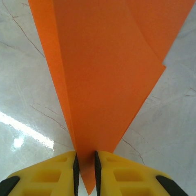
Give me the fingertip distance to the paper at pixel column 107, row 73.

Around 0.051 meters to the paper at pixel column 107, row 73.

